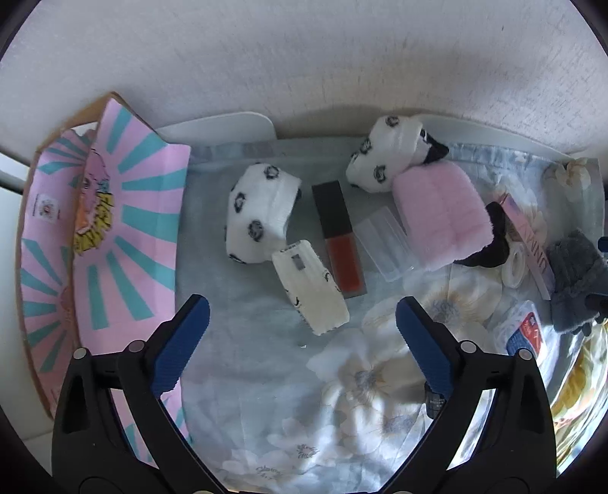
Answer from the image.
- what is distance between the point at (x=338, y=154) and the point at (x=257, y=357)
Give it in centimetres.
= 18.7
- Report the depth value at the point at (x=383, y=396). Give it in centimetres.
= 16.5
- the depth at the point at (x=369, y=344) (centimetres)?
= 17.4
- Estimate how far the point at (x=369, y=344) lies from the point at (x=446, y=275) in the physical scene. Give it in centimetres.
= 9.0
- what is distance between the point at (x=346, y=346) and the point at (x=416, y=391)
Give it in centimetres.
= 8.4
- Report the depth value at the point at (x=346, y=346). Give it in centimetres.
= 17.6
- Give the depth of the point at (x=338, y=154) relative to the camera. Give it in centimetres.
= 19.3
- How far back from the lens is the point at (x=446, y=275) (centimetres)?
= 17.6
